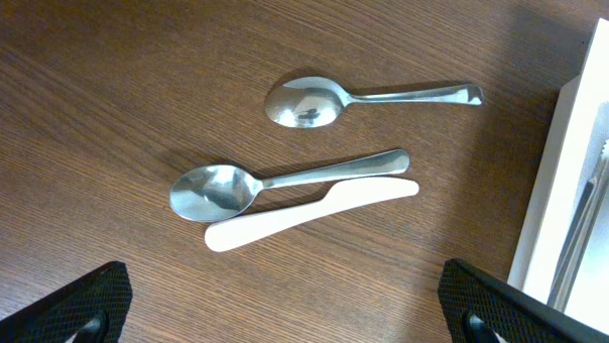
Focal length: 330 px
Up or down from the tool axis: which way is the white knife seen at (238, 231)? down
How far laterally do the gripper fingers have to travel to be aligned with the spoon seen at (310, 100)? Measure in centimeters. 1.8 cm to the right
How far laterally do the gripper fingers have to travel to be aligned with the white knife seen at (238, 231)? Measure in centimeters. 3.7 cm to the left
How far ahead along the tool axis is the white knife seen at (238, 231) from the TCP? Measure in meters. 0.129 m
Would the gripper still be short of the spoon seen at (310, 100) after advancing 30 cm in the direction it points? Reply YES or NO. NO
